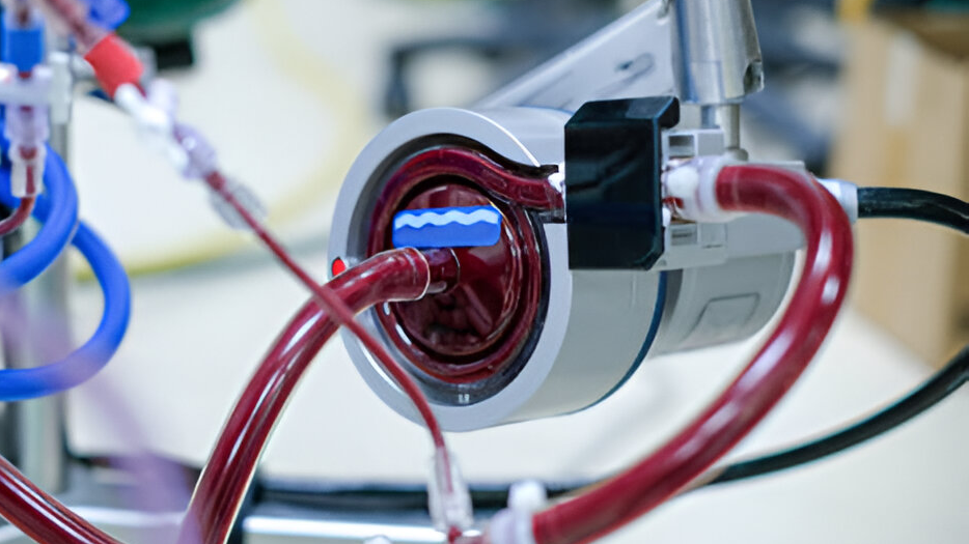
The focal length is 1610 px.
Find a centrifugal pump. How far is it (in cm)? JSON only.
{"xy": [550, 256], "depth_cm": 45.1}
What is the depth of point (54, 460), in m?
0.674
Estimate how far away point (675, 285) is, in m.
0.481
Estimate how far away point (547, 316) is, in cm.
45.2
